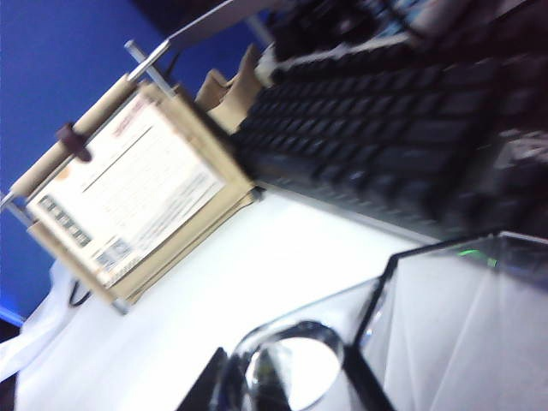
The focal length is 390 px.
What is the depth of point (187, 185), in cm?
36.9
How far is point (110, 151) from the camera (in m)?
0.36
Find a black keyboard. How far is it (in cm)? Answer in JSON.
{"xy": [425, 140], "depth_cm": 22.2}
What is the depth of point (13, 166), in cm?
53.3
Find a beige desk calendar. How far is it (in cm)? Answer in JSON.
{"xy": [121, 214], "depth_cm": 37.7}
